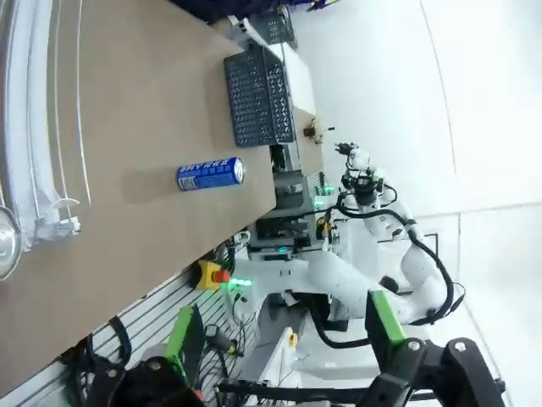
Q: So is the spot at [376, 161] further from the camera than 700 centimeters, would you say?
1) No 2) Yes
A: 1) No
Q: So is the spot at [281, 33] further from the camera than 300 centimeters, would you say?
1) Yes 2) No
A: 2) No
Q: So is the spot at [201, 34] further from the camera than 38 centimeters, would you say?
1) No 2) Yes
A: 2) Yes
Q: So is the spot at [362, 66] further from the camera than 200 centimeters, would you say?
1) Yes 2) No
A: 1) Yes
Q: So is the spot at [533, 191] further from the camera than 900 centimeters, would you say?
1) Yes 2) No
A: 2) No
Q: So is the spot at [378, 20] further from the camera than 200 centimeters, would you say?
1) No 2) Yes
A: 2) Yes
